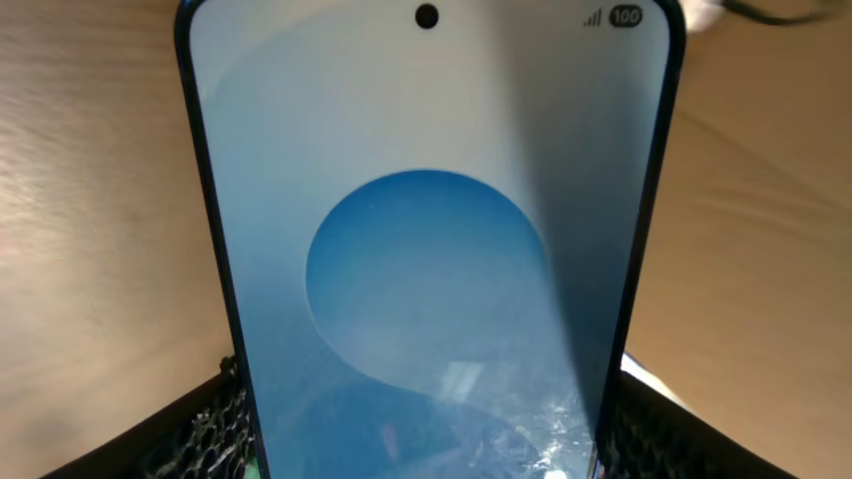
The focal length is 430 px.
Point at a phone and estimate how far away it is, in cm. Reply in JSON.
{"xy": [430, 133], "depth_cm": 7.1}
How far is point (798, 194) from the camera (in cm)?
62.9
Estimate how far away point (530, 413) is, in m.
0.089
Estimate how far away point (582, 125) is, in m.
0.070
